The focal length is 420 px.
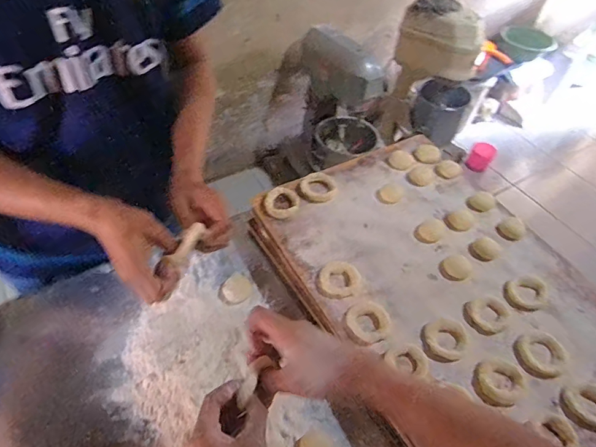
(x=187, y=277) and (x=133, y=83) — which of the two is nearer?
(x=133, y=83)

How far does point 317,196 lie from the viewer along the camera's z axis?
2.595 ft

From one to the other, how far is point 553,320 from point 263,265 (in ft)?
1.544

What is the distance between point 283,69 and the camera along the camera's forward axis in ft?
6.405

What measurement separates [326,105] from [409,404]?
166.8 centimetres

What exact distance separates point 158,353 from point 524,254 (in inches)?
24.88

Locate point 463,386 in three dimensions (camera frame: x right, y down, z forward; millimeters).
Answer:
(224, 222, 582)

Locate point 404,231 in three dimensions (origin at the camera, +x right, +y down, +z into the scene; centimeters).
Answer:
(19.0, 1.4, 76.1)

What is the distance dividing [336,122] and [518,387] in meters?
1.645

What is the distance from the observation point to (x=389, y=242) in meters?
0.736

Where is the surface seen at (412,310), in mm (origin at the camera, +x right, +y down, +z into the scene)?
(174, 133, 652)

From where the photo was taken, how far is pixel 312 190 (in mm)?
798

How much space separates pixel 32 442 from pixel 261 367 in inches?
13.71

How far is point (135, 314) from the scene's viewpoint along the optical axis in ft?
2.192

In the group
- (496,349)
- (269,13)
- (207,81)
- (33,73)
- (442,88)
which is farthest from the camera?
(442,88)

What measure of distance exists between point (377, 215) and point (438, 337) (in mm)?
245

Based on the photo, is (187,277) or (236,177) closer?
(187,277)

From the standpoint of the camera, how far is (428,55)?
198.7 cm

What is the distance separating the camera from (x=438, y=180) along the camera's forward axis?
854 mm

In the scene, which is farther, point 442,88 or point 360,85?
point 442,88

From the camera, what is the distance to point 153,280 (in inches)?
21.09

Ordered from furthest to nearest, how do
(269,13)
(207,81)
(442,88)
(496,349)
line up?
(442,88), (269,13), (207,81), (496,349)

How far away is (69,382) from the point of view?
1.973 ft
